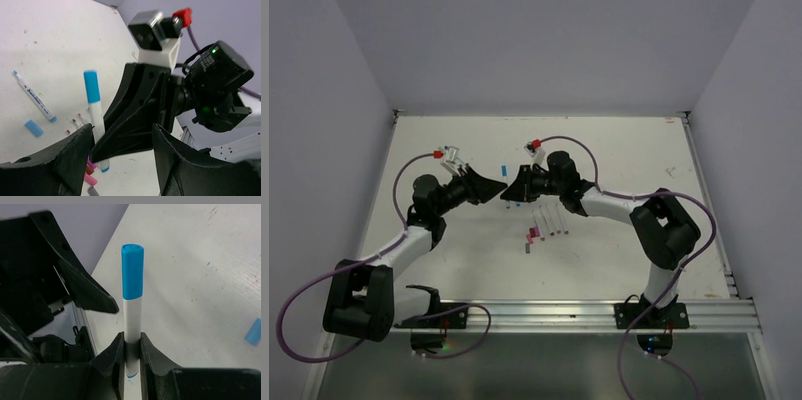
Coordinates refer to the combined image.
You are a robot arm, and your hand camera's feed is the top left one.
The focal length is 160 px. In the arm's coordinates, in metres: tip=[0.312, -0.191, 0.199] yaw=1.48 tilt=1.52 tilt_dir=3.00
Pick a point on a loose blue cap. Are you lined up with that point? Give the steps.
Loose blue cap: pixel (33, 128)
Spot straight below the gripper: (106, 134)
Gap right in the image ≈ -0.029 m
Gap up in the image ≈ 0.054 m
Image right, in the arm's axes = (cos(yaw), sin(yaw)) = (cos(1.48), sin(1.48)) = (0.091, 0.996)
Image up, in the arm's axes = (-sin(yaw), cos(yaw)) = (-0.996, 0.091)
Move = gap right * image right + gap up * image up = -0.029 * (0.091, 0.996) + 0.054 * (-0.996, 0.091) = (-0.056, -0.024) m
Goal = tip + move = (0.312, -0.191) + (-0.056, -0.024) = (0.256, -0.215) m
Length of the move = sqrt((-0.056)^2 + (-0.024)^2) = 0.061 m
Lined up (within 0.02 m)? 0.061 >= 0.02, so no
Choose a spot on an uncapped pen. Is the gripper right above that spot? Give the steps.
Uncapped pen: pixel (34, 97)
Spot straight below the gripper: (106, 134)
Gap right in the image ≈ -0.048 m
Gap up in the image ≈ 0.107 m
Image right, in the arm's axes = (cos(yaw), sin(yaw)) = (cos(1.48), sin(1.48)) = (0.091, 0.996)
Image up, in the arm's axes = (-sin(yaw), cos(yaw)) = (-0.996, 0.091)
Move = gap right * image right + gap up * image up = -0.048 * (0.091, 0.996) + 0.107 * (-0.996, 0.091) = (-0.111, -0.038) m
Goal = tip + move = (0.312, -0.191) + (-0.111, -0.038) = (0.201, -0.229) m
Length of the move = sqrt((-0.111)^2 + (-0.038)^2) = 0.117 m
Lined up (within 0.02 m)? 0.117 >= 0.02, so no
